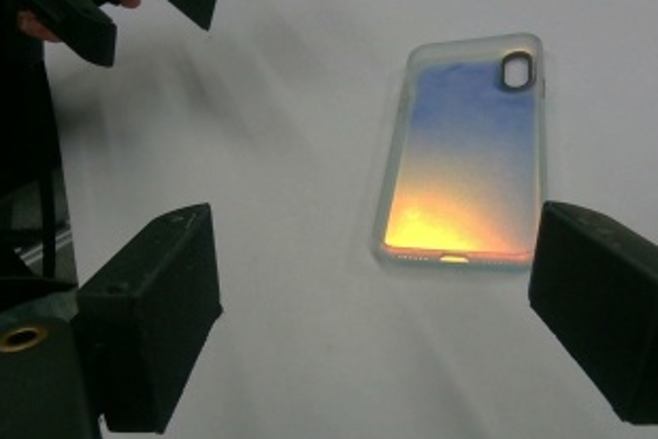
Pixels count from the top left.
**Is the width of the iridescent pink-blue phone case above 10 cm? Write 1 for yes and 0 for no.**
0

**Depth reading at the iridescent pink-blue phone case?**
I'd estimate 22.9 cm.

